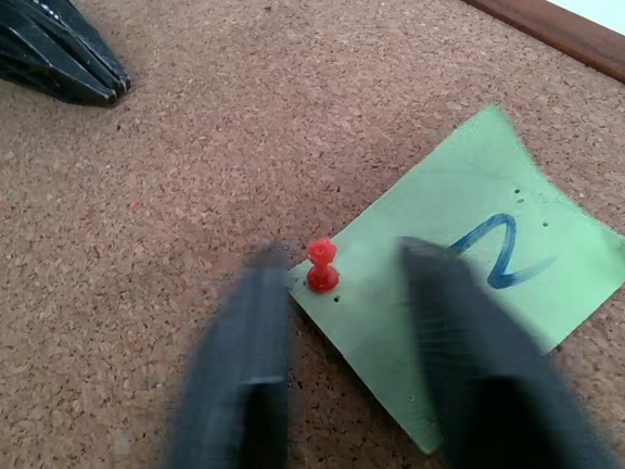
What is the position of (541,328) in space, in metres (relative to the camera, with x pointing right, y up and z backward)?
(0.050, -0.021, -0.095)

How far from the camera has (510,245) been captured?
105 millimetres

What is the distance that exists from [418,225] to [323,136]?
0.04 m

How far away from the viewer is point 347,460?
3.32 inches

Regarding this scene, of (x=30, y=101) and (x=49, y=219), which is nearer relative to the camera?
(x=49, y=219)

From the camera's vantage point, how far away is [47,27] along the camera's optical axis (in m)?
0.13

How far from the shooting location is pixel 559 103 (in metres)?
0.13

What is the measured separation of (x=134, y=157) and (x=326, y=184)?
6.0 cm

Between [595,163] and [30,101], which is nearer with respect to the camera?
[595,163]

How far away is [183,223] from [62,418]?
0.05 meters

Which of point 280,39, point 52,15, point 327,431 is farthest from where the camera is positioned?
point 280,39

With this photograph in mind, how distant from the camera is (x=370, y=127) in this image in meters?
0.13

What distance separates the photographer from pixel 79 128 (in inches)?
5.46

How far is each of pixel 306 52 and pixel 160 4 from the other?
73 millimetres

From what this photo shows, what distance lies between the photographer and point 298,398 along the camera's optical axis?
0.09m

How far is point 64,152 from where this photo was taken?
133 millimetres

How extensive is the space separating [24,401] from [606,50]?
0.631 feet

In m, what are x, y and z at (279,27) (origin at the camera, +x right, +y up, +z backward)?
(-0.013, 0.078, -0.161)

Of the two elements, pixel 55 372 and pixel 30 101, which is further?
pixel 30 101

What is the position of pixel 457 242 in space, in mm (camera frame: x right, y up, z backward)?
(36, -2, -107)

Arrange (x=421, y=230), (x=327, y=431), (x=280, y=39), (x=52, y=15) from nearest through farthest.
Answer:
(x=327, y=431), (x=421, y=230), (x=52, y=15), (x=280, y=39)

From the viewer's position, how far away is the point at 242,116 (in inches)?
5.38
